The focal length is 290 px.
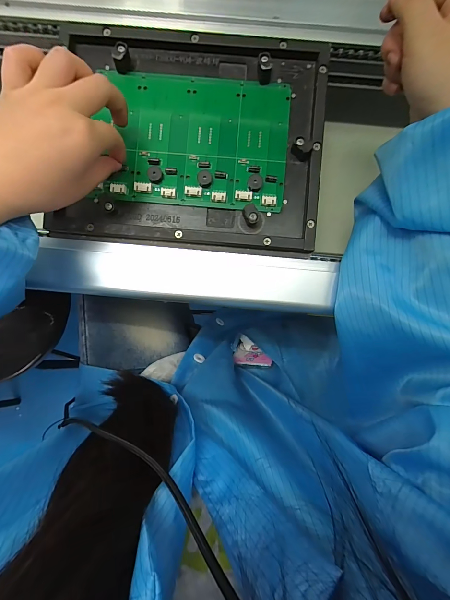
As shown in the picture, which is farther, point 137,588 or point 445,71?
point 445,71

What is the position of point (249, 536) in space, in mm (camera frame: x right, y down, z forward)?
(15, 148, 184)

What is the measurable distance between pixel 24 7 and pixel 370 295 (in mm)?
407

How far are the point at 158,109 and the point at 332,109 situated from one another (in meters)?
0.302

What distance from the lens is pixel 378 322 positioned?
0.230 metres

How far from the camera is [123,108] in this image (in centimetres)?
23.5

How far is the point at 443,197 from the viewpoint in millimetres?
202

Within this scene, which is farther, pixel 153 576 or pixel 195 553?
pixel 195 553

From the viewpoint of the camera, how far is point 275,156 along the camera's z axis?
0.891 feet

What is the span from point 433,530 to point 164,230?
11.23 inches

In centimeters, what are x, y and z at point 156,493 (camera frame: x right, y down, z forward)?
(-4.5, 12.6, 19.2)

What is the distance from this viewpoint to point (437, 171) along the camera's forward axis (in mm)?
200

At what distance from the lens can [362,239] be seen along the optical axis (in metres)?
0.254

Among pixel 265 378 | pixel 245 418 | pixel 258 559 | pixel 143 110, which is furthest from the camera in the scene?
pixel 265 378

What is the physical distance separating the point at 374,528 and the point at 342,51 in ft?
1.315

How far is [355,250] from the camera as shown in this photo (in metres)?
0.252

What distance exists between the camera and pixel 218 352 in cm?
48.7

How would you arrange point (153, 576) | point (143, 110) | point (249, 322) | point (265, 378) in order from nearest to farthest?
point (153, 576) < point (143, 110) < point (265, 378) < point (249, 322)

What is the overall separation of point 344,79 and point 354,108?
0.131 m

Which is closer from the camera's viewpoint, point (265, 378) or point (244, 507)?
point (244, 507)

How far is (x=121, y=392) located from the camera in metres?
0.407

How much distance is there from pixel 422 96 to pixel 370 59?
12.6cm

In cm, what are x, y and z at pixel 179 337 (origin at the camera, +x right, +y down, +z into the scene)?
(-7.7, 6.3, 50.2)
